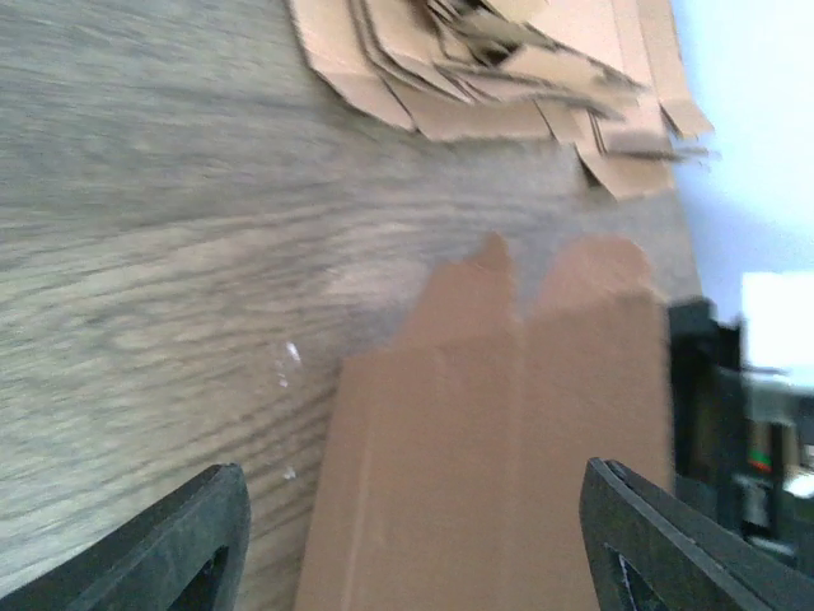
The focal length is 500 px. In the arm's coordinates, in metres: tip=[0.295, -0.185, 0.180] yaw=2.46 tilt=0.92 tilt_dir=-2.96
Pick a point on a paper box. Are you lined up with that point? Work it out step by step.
Paper box: pixel (467, 427)
Spot straight below the gripper: (168, 451)
Offset right in the picture ≈ 0.088 m
Offset up in the picture ≈ 0.010 m
Picture right, in the arm's axes = (cos(yaw), sin(yaw)) = (cos(2.46), sin(2.46)) = (-0.777, 0.630)
Picture up, in the arm's axes = (-sin(yaw), cos(yaw)) = (-0.630, -0.777)
Move = offset right * picture right + offset up * picture up = 0.088 * (-0.777, 0.630) + 0.010 * (-0.630, -0.777) = (-0.075, 0.048) m
Target = tip + move = (0.295, -0.185) + (-0.075, 0.048) = (0.220, -0.137) m
Distance to move = sqrt((-0.075)^2 + 0.048^2) = 0.089 m
Lined up (within 0.02 m)? 0.089 >= 0.02, so no
